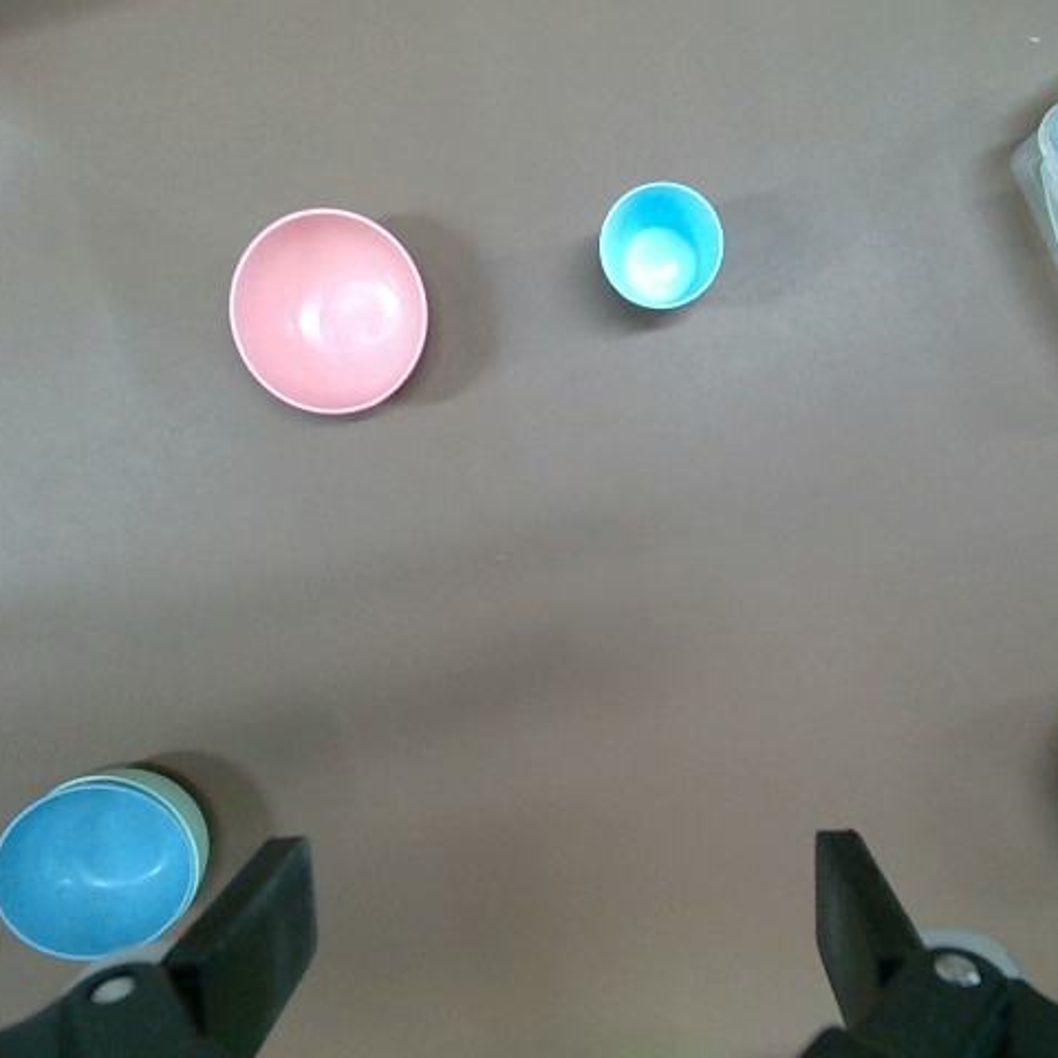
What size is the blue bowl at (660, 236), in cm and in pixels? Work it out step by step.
Physical span ≈ 8.3 cm
Edges: (661, 184), (661, 309)
Span in the image = 309 - 184 = 125 px
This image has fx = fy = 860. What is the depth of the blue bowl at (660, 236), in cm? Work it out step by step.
Depth = focal length * physical span / span in the image = 860 * 8.3 / 125 = 57.1 cm
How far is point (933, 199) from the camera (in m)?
0.60
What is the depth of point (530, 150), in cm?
60.2
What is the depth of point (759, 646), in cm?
64.9
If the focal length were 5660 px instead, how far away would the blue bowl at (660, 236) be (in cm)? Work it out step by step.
Depth = focal length * physical span / span in the image = 5660 * 8.3 / 125 = 375.8 cm
